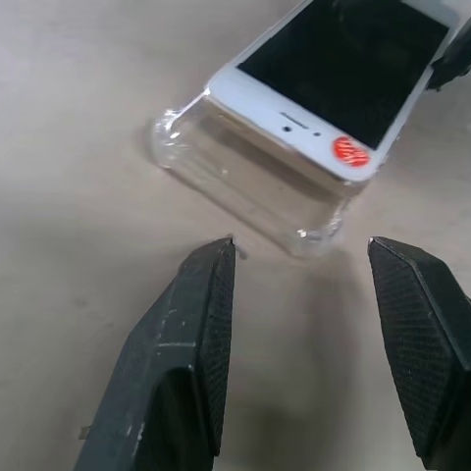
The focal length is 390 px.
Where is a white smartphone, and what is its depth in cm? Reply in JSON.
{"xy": [331, 82], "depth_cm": 12.9}
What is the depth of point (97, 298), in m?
0.089
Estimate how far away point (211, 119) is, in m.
0.126
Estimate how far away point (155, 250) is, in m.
0.099
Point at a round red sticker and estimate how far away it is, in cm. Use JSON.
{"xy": [347, 152], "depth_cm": 11.5}
